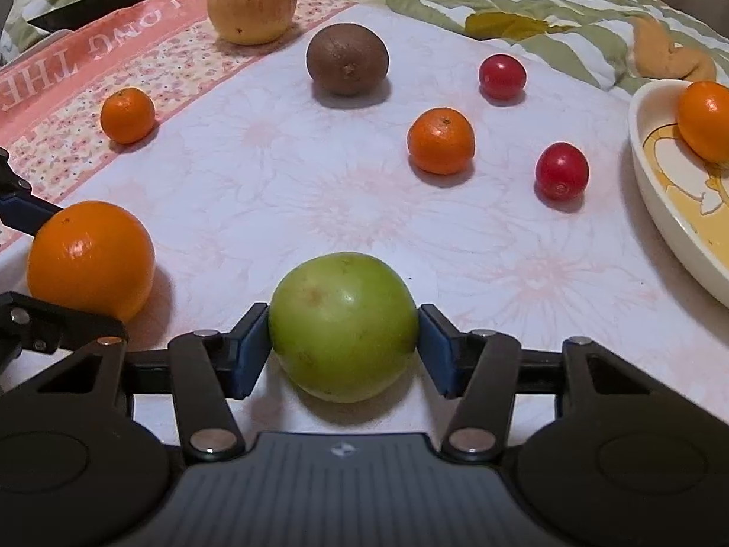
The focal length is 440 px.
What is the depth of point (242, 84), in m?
0.299
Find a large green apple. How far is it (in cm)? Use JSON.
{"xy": [344, 327], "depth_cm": 11.8}
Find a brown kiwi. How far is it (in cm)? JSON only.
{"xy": [347, 58], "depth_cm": 25.7}
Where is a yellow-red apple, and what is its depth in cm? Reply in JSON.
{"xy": [252, 5], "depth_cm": 29.7}
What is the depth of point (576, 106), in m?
0.272
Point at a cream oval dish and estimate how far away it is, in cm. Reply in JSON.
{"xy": [690, 253], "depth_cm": 16.0}
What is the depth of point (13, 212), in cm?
16.1
